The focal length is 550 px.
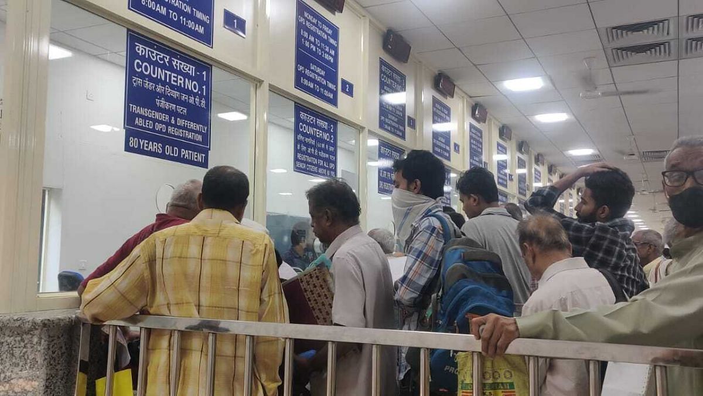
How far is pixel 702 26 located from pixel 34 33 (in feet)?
16.9

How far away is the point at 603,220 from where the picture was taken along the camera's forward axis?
2.50m

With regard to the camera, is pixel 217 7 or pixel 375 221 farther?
pixel 375 221

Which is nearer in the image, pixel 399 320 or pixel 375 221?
pixel 399 320

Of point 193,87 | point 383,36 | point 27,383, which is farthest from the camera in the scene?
point 383,36

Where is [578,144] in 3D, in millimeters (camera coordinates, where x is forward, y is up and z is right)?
(9727, 961, 4048)

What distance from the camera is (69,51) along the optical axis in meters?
3.22

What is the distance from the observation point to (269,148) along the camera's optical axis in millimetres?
3668

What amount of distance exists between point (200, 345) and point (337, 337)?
50 centimetres

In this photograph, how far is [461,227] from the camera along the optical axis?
2609mm

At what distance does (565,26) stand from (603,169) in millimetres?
2808

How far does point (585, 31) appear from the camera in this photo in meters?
4.95

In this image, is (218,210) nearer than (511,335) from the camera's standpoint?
No

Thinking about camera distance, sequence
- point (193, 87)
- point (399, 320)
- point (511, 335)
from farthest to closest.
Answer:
point (193, 87) → point (399, 320) → point (511, 335)

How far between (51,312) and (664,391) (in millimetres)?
1913

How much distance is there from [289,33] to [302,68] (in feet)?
0.85

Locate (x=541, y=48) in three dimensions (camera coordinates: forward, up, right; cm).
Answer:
(539, 147, 187)

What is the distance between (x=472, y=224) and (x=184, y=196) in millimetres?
1341

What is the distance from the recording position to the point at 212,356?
63.9 inches

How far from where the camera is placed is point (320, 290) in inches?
75.1

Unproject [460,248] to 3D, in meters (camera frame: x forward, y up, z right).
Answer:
(1.88, -0.17, 0.37)

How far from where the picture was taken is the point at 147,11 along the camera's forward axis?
260 centimetres

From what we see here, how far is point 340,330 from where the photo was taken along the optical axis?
58.2 inches
